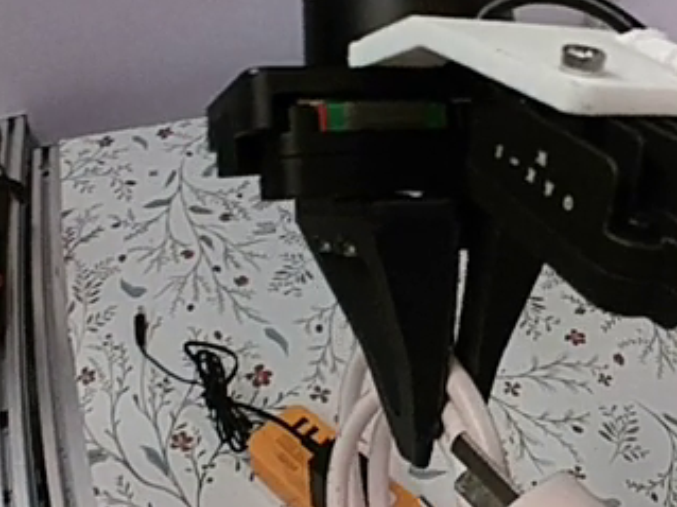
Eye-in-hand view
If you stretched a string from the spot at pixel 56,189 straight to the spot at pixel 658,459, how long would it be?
574 mm
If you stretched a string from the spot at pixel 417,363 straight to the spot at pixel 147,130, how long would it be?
635 mm
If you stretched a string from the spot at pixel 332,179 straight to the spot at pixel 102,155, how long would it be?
613 mm
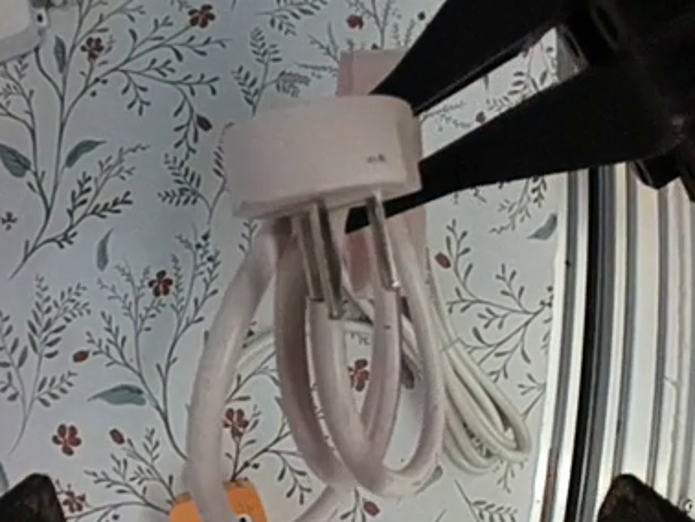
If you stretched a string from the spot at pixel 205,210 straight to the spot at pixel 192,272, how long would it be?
38 mm
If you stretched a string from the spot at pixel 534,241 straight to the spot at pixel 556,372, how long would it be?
85 mm
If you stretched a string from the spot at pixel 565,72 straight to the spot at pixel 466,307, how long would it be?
195 mm
